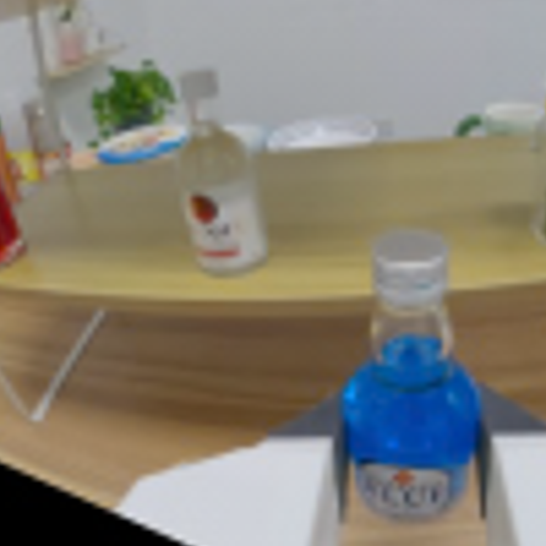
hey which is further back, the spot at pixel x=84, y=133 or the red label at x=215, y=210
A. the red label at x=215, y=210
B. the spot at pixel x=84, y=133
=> B
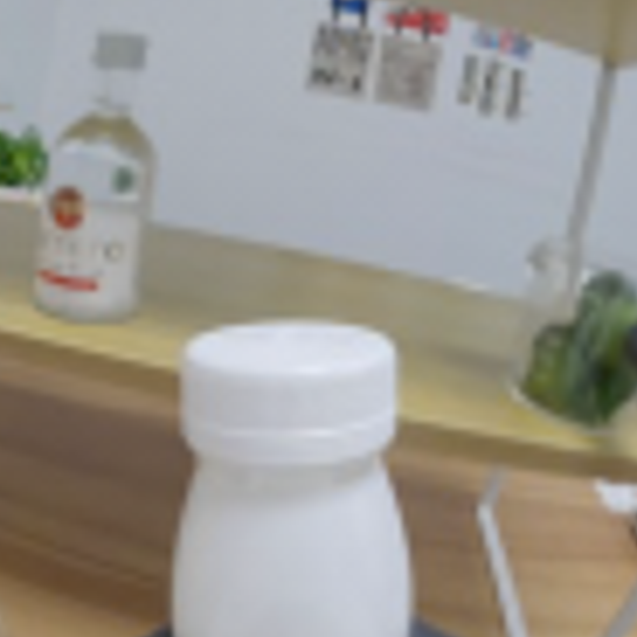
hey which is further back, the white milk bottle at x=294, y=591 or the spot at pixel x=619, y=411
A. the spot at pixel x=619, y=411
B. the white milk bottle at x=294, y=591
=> A
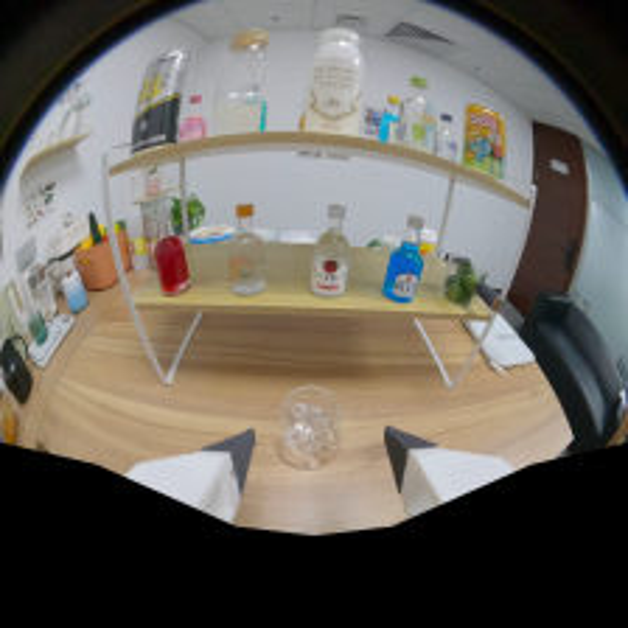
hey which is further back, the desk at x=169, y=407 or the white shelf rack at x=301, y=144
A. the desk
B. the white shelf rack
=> A
